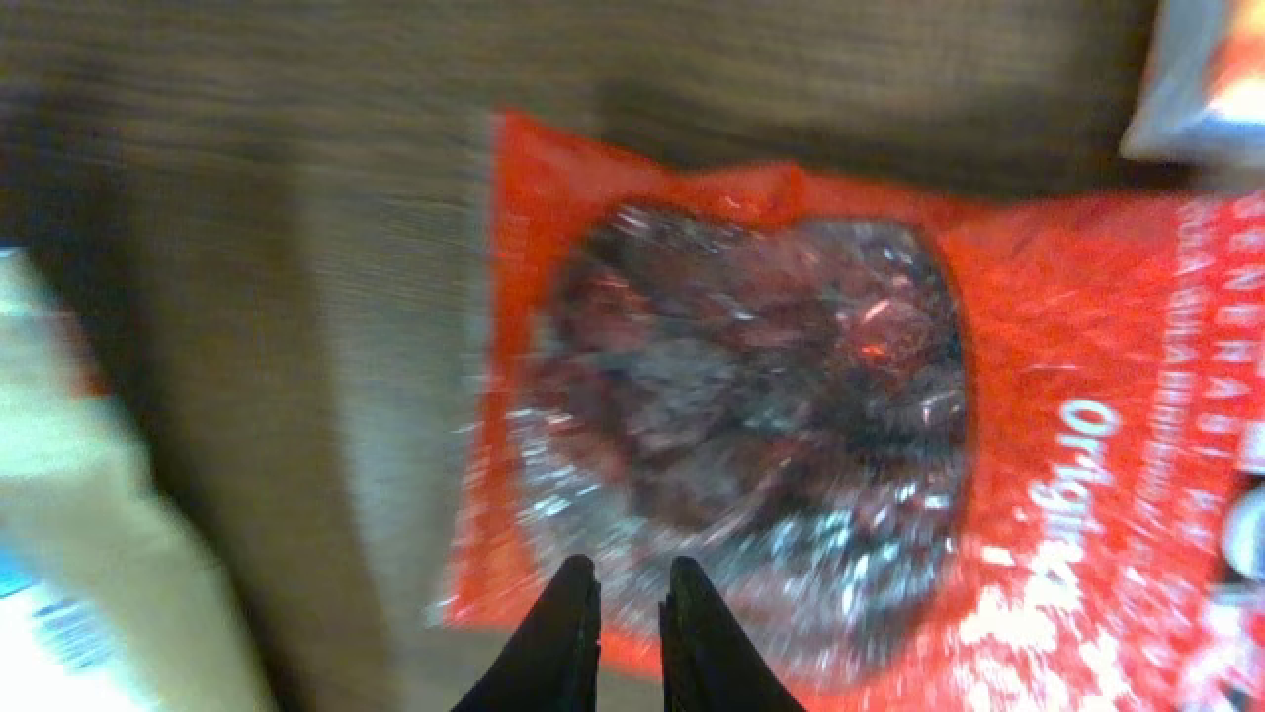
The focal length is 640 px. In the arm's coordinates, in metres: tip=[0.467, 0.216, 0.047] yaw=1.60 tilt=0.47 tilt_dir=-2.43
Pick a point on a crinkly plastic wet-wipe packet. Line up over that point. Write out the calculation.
Crinkly plastic wet-wipe packet: pixel (1012, 438)
Going straight down, the gripper lands at: (698, 493)
Error right in the image ~ 0.054 m
Error up in the image ~ 0.023 m
Image right, in the arm's axes = (cos(yaw), sin(yaw)) = (cos(1.60), sin(1.60)) = (-0.029, 1.000)
Image up, in the arm's axes = (-sin(yaw), cos(yaw)) = (-1.000, -0.029)
Move = error right * image right + error up * image up = 0.054 * (-0.029, 1.000) + 0.023 * (-1.000, -0.029) = (-0.025, 0.053) m
Goal = tip + move = (0.467, 0.216) + (-0.025, 0.053) = (0.442, 0.269) m
Length of the move = sqrt((-0.025)**2 + 0.053**2) = 0.059 m
Lined up already (within 0.02 m)? 0.059 >= 0.02, so no
